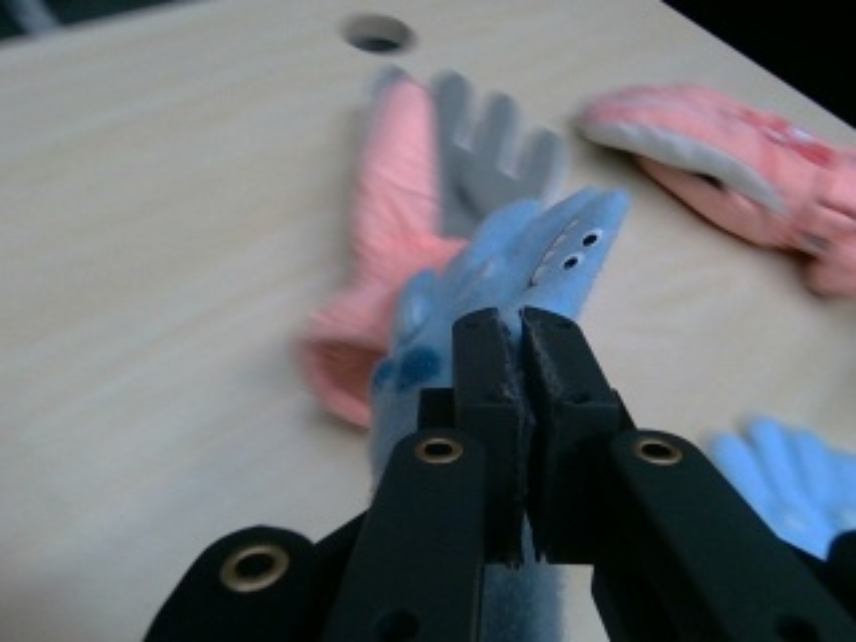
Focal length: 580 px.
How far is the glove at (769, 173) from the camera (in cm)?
33.5
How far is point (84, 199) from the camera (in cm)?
28.1
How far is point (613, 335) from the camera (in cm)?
28.9
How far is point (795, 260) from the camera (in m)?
0.341
